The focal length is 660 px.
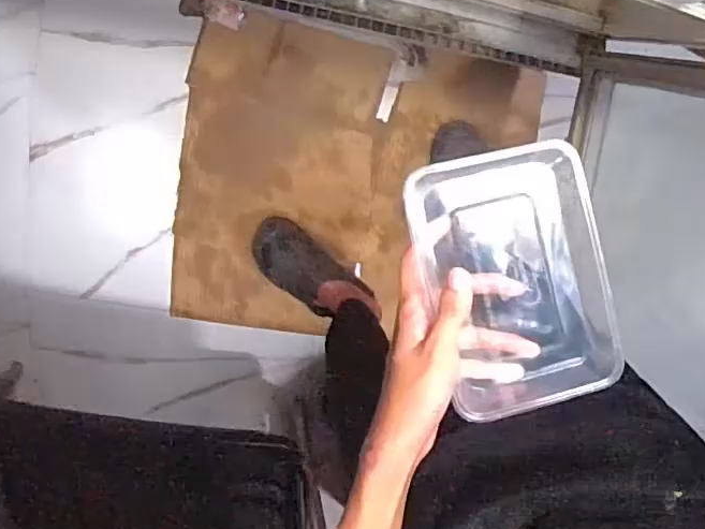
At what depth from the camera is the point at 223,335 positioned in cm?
126.9

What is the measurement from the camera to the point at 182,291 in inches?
49.14

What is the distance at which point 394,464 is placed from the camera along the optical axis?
15.55 inches

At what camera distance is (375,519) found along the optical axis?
395 mm

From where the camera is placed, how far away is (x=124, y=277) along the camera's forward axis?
1.25 m

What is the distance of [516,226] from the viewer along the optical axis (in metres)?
0.45

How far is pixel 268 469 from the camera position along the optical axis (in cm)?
121.7

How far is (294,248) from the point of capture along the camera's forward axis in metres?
1.19

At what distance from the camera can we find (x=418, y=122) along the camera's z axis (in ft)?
3.85
